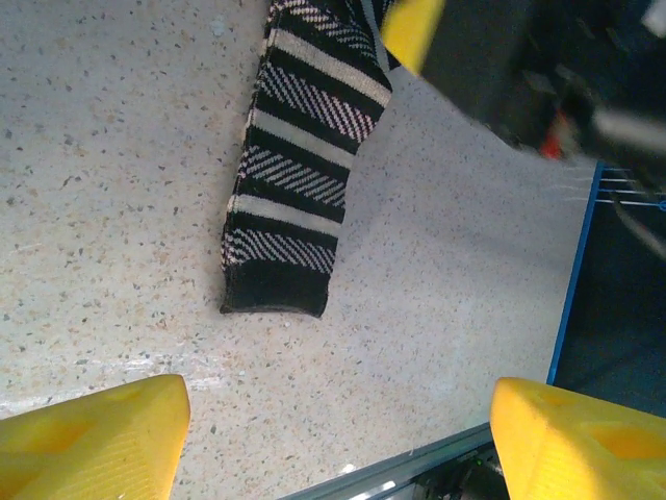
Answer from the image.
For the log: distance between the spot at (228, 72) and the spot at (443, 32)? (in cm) I'd say 11.2 cm.
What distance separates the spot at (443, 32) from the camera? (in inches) About 6.2 in from the camera.
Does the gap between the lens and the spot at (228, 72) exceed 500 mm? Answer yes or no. no
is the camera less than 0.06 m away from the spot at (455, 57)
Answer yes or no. no
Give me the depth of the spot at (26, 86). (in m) It's about 0.157 m away.
